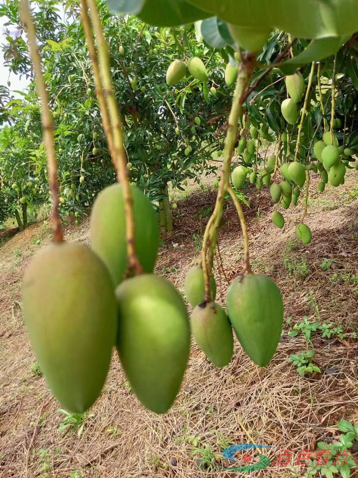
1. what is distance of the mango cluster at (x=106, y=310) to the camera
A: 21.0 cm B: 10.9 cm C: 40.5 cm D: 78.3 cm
C
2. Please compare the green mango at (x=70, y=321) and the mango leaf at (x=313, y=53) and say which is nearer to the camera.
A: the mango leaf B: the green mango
B
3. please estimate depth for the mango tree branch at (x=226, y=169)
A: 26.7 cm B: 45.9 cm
B
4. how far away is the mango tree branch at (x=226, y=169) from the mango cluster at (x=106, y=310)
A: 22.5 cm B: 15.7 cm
B
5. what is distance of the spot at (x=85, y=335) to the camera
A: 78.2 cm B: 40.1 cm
B
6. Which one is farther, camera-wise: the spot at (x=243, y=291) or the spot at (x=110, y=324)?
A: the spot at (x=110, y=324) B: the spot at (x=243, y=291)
B
